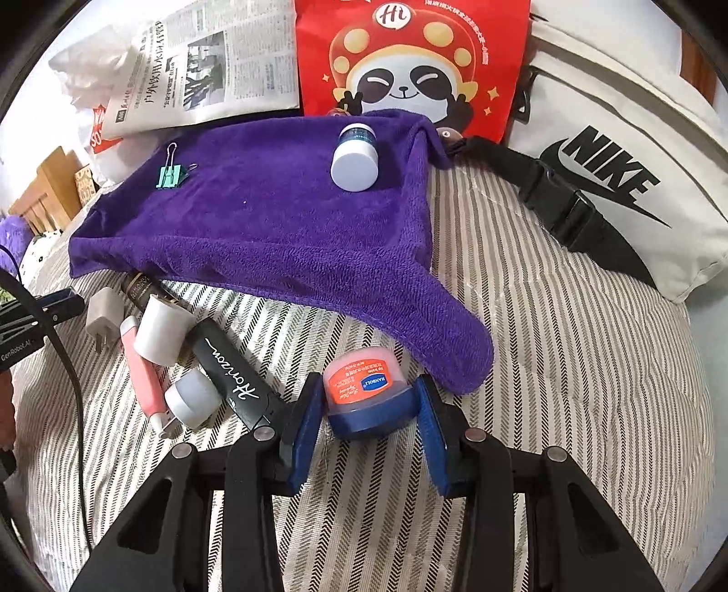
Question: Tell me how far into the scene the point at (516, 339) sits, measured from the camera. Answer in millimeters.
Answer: 140 millimeters

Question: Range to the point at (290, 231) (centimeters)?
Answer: 18.2 centimeters

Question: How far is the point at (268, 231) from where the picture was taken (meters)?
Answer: 0.182 meters

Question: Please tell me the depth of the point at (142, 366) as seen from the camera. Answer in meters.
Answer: 0.117 meters

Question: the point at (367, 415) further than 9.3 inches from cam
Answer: No

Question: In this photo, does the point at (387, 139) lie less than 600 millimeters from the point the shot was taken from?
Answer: Yes

